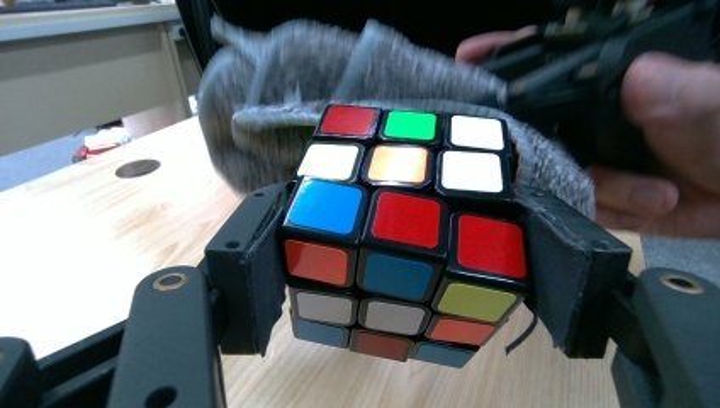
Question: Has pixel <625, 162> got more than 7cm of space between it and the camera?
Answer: yes

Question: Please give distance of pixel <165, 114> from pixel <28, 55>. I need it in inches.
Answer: The distance from pixel <165, 114> to pixel <28, 55> is 22.9in.

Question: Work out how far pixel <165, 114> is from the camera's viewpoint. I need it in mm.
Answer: From the viewpoint of this photo, pixel <165, 114> is 1797mm away.

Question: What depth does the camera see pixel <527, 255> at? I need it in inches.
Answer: Pixel <527, 255> appears at a camera distance of 3.1in.

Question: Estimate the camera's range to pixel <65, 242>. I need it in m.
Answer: Pixel <65, 242> appears at a camera distance of 0.319m.

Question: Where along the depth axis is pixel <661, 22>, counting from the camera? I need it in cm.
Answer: In camera coordinates, pixel <661, 22> has a depth of 12.8cm.

